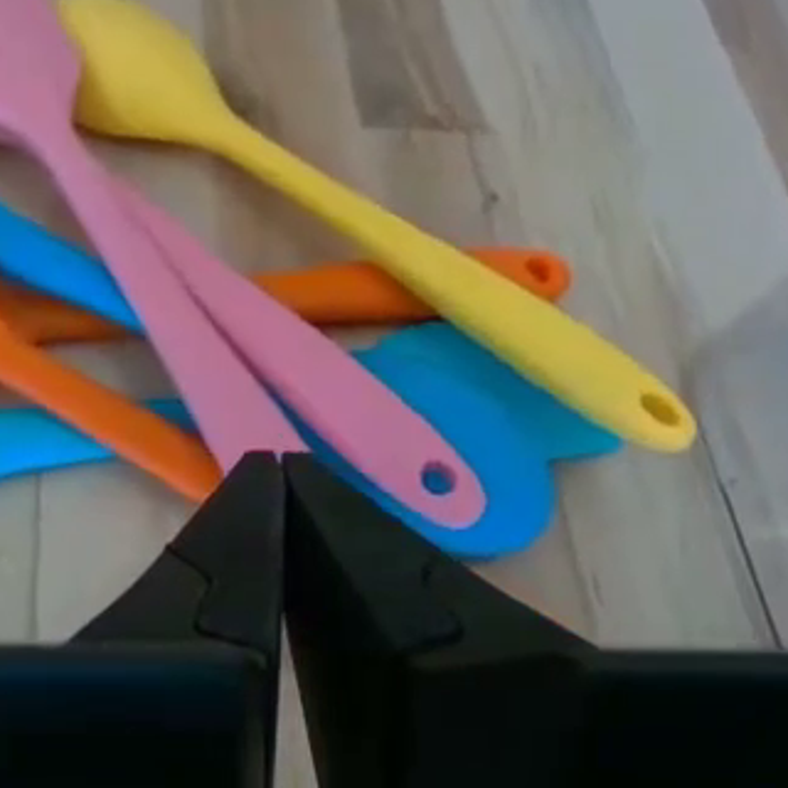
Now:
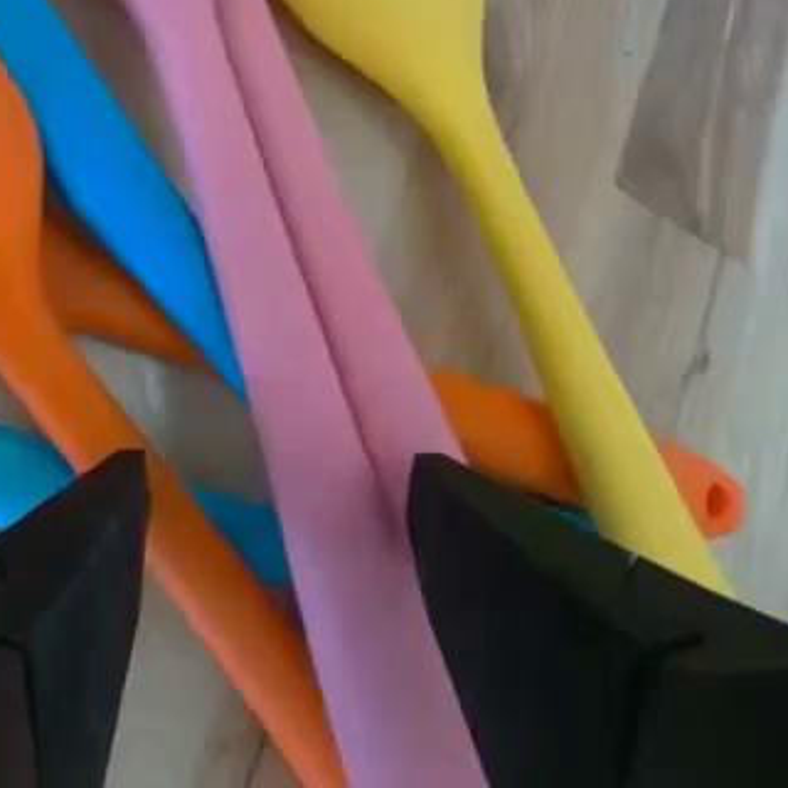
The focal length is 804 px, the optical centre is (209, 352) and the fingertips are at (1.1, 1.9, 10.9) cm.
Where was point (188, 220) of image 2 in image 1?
[89, 260]
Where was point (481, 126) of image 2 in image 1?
[246, 137]
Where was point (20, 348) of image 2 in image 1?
[10, 364]
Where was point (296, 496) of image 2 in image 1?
[196, 387]
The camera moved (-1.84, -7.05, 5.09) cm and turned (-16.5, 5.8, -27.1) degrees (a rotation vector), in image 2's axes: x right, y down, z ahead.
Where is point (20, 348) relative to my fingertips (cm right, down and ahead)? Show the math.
In image 1: (10, 364)
Lens distortion: small
With the camera's turn undone = (10, 364) rotated by (16.5, -5.8, 27.1) degrees = (-15, 10)
Parallax in y = 10 - 348 = -338 px
Pixels from centre = 10 - 352 = -342 px
Depth = (focal length * move down - pixels from centre * move ahead) / parallax = (804 * (-7.05) - (-342) * 5.09) / (-338) = (-5668.2 - (-1740.78)) / (-338) = -3927.42 / (-338) = 11.6 cm
Right of the camera = (x - centre x) * depth / focal length = (20 - 209) * 11.6 / 804 = -2.7 cm
Down from the camera = (y - centre y) * depth / focal length = (348 - 352) * 11.6 / 804 = -0.1 cm
Offset = (right, down, depth) - fingertips = (-2.7, -0.1, 11.6) - (1.1, 1.9, 10.9) = (-3.8, -2.0, 0.7) cm
Would the fingertips close on that exact spot? maybe
